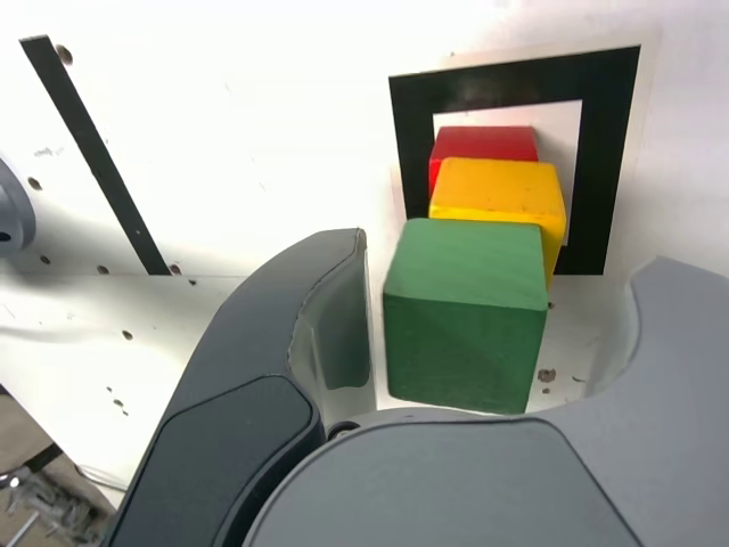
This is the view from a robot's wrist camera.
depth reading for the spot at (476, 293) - 10.7 cm
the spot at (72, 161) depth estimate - 26.8 cm
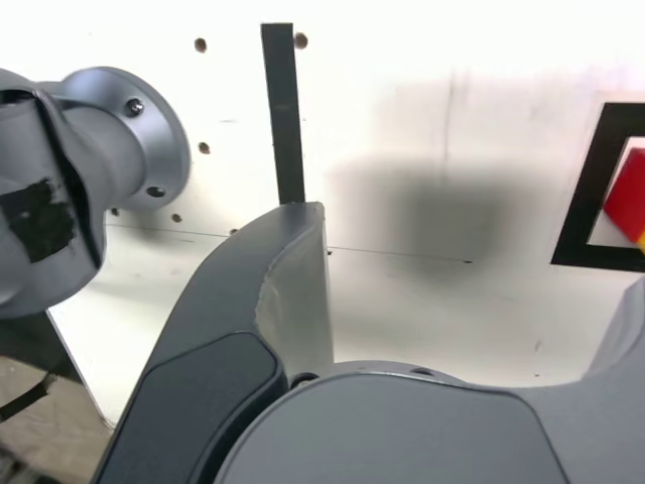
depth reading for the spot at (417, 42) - 21.4 cm
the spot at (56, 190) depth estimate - 20.4 cm
